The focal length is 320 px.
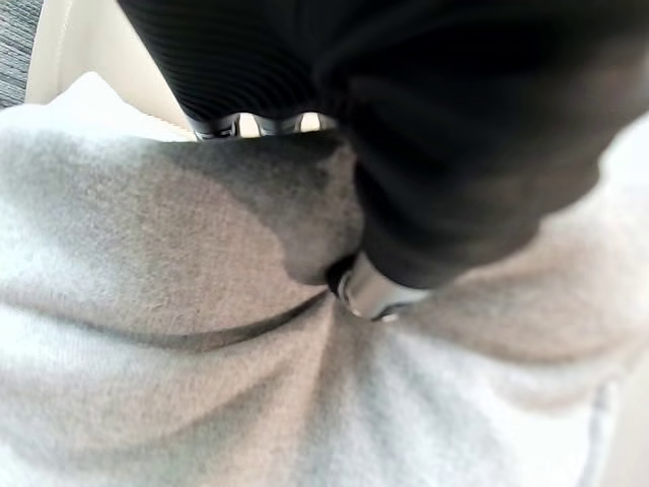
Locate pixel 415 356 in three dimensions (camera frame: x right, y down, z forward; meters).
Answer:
(0.034, 0.038, 0.126)

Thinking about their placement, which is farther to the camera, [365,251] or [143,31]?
[365,251]

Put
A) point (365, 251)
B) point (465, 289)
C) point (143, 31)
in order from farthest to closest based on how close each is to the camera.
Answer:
point (465, 289), point (365, 251), point (143, 31)

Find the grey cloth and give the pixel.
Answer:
(152, 356)

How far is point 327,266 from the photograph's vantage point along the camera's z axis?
4.09 inches

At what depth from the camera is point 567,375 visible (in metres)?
0.123

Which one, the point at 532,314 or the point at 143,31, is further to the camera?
the point at 532,314

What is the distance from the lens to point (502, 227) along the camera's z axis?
6.4 cm

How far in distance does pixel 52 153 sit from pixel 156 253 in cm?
4.5

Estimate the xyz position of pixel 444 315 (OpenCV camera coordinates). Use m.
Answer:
(0.047, 0.022, 0.131)

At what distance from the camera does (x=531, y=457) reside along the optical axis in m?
0.117

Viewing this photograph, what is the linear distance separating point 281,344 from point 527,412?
0.099 meters

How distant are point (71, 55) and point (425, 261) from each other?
437mm

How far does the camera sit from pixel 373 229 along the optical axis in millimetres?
74

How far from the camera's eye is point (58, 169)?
3.76 inches

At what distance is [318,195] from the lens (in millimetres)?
101

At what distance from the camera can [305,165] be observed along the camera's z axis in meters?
0.100

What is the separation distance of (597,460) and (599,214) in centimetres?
9.9
